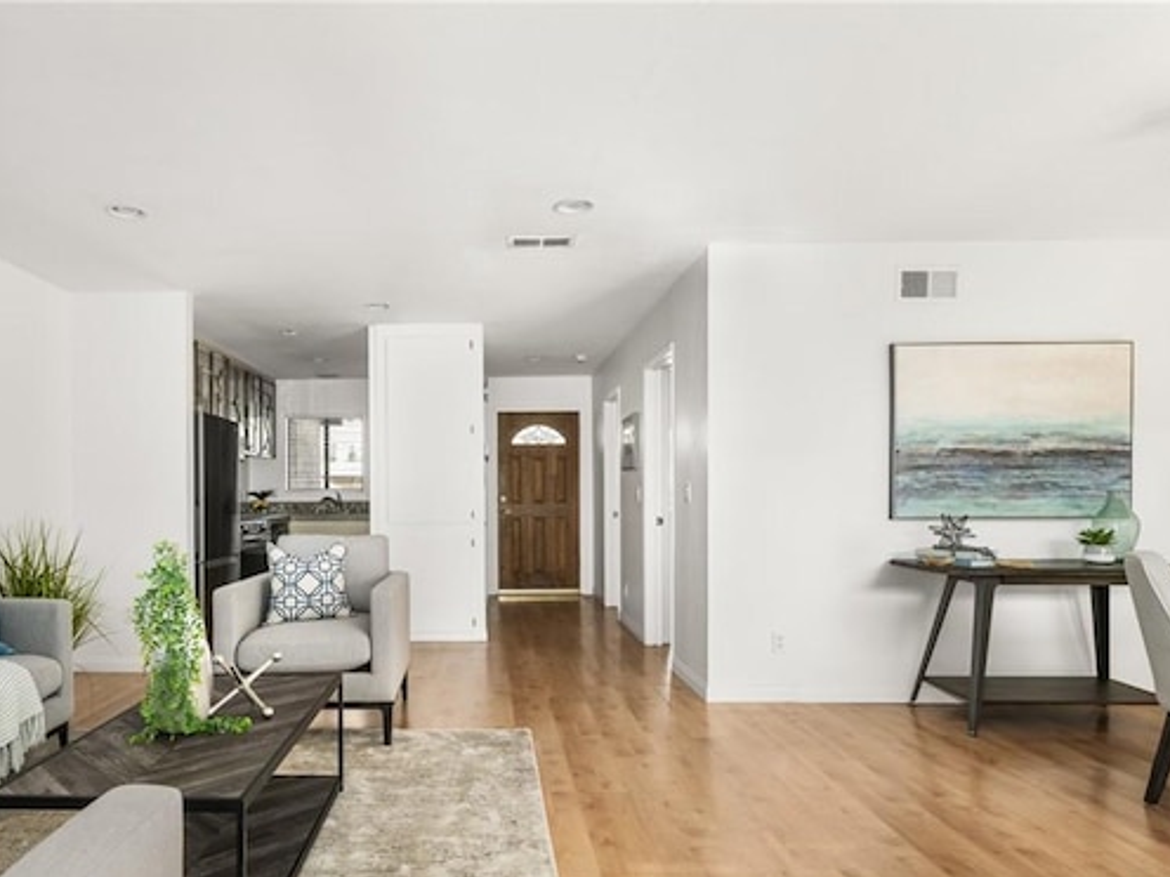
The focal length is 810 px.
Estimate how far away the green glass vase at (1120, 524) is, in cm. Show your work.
Endpoints: (1104, 498), (1137, 542)
Physical size ≈ 27.9 cm
Size in the image = √((1137 - 1104)² + (542 - 498)²) = 55 px
Distance = focal length · physical size / size in the image = 810 · 27.9 / 55 = 410.9 cm
